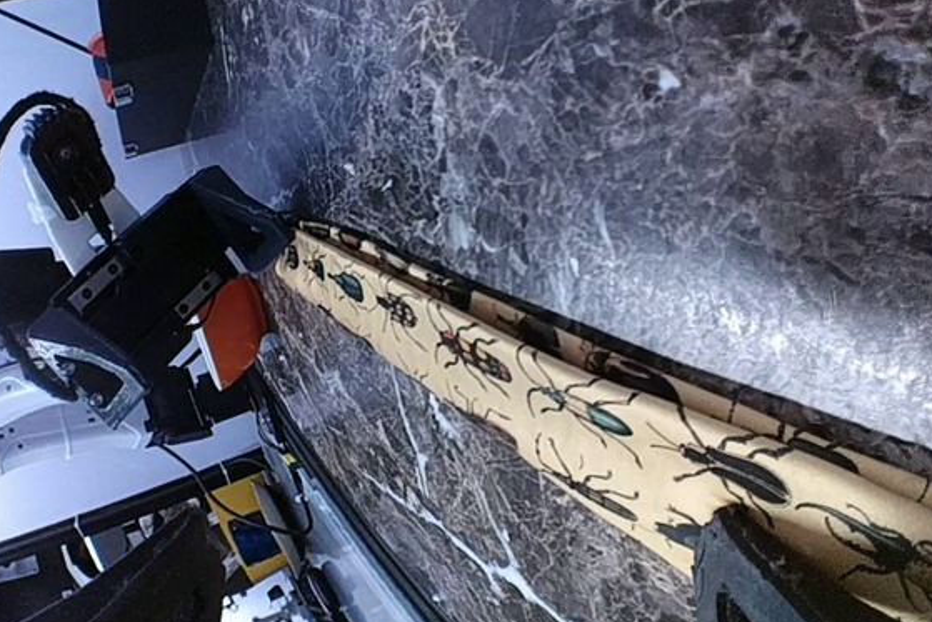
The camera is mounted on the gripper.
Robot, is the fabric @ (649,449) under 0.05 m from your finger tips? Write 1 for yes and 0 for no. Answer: 1
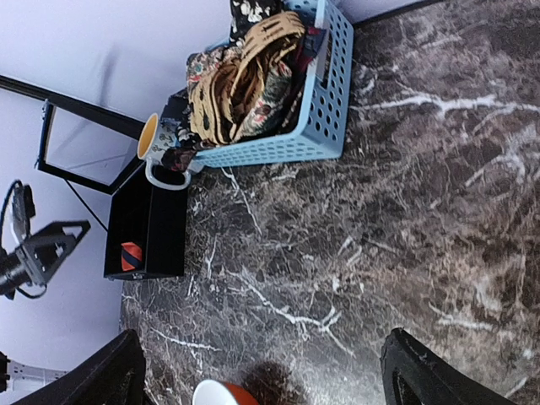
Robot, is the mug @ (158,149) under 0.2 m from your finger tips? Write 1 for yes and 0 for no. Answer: 0
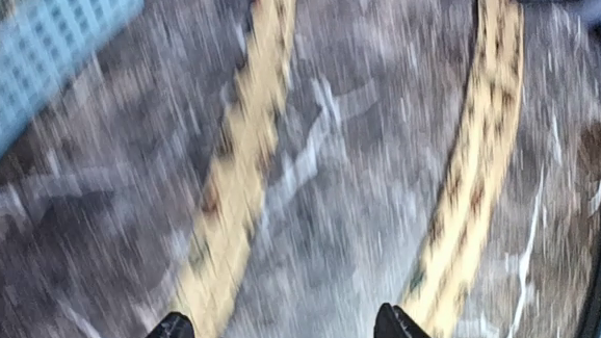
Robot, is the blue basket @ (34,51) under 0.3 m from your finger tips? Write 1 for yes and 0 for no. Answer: 1
